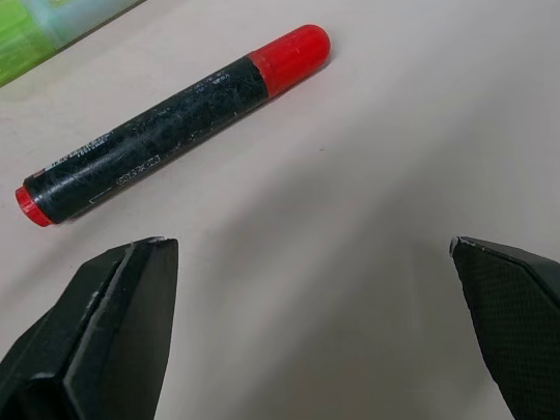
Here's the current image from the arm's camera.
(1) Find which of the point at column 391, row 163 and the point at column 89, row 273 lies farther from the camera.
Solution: point at column 391, row 163
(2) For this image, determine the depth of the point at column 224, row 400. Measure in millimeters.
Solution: 104
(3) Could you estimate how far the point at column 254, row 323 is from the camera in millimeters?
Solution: 115
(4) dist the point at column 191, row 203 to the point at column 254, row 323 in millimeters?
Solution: 43
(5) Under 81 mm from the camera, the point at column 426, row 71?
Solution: no
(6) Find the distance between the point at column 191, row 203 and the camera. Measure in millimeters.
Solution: 132
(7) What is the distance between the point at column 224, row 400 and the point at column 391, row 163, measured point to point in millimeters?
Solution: 88
